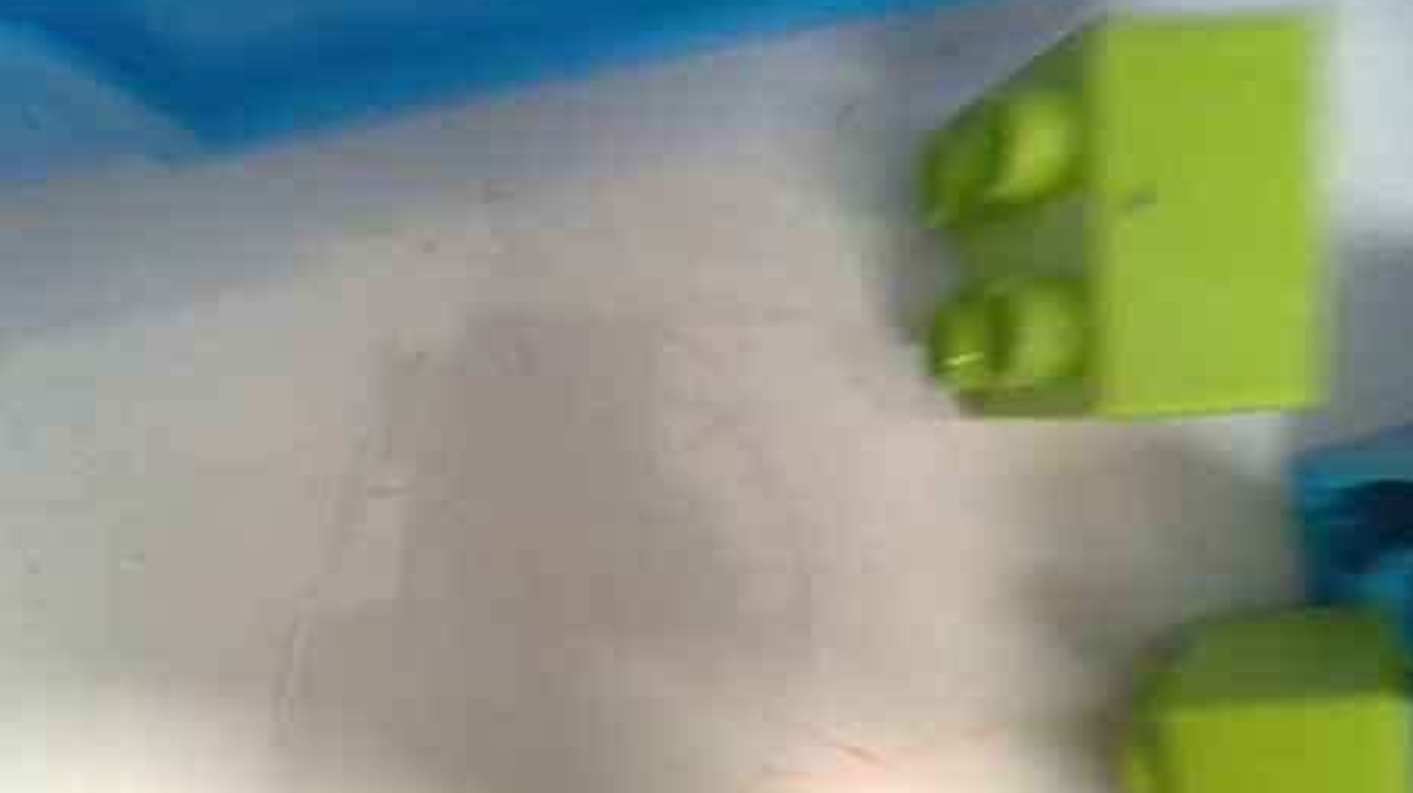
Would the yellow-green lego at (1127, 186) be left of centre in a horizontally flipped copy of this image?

Yes.

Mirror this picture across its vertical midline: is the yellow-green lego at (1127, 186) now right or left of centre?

Left.

